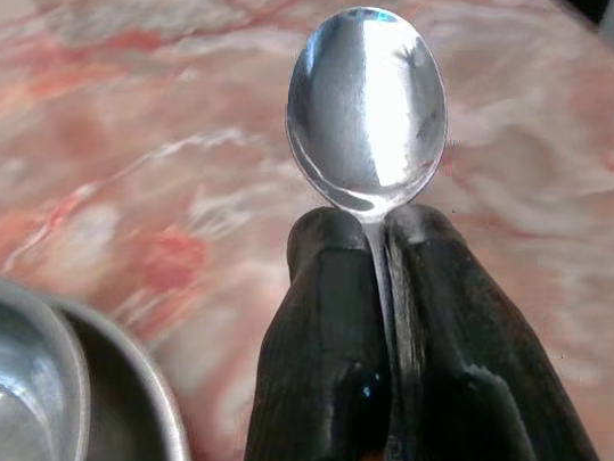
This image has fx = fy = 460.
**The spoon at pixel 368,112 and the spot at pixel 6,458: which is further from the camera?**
The spot at pixel 6,458.

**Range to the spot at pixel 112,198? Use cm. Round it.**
Approximately 27 centimetres.

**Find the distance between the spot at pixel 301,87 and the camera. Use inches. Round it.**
Approximately 5 inches.

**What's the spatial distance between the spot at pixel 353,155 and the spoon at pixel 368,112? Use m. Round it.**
Approximately 0.01 metres.

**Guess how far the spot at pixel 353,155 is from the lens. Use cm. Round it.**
Approximately 12 centimetres.

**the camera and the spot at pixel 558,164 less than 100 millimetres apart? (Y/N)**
N.

